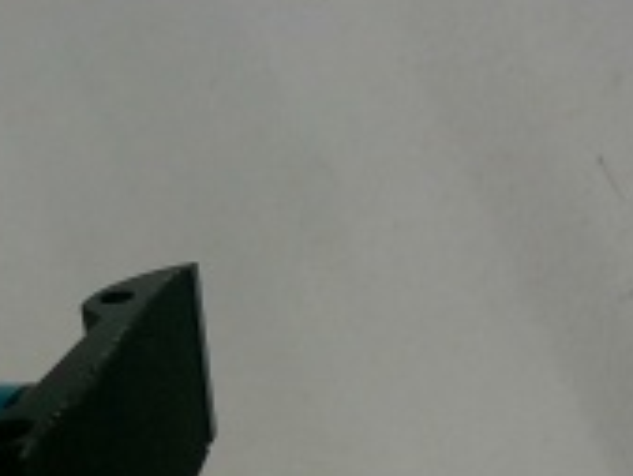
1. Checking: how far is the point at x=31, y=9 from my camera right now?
31 cm
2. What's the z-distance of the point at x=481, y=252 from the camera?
27 cm
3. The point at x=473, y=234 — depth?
27 cm
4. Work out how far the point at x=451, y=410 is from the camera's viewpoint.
27 cm
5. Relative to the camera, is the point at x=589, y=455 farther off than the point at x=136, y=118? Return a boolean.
false
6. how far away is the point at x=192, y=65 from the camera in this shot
29 cm
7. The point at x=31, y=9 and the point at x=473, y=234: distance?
18 cm
